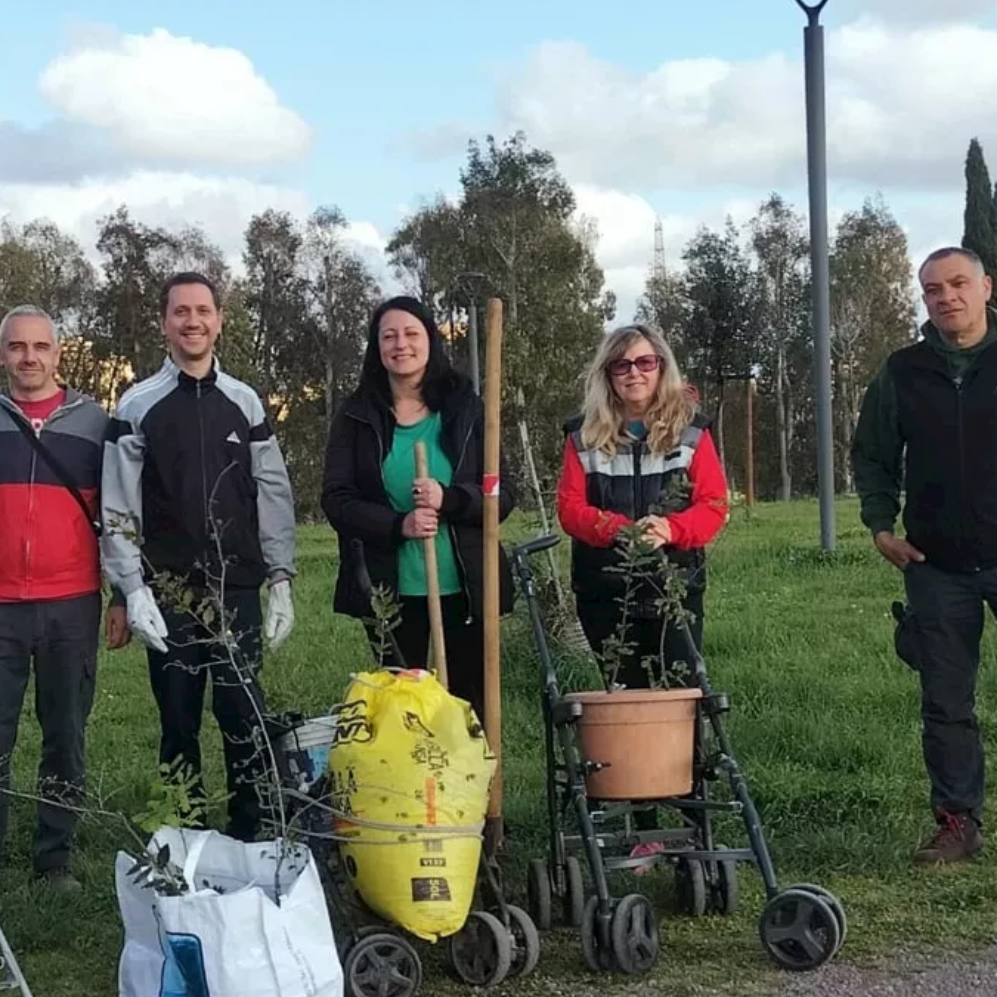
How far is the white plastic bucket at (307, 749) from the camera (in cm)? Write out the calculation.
Edges: (304, 716), (304, 794)
True span ≈ 22.3 cm
Span in the image = 794 - 716 = 78 px
Focal length ≈ 1540 px
Depth = focal length × true span / span in the image = 1540 × 22.3 / 78 = 440.3 cm
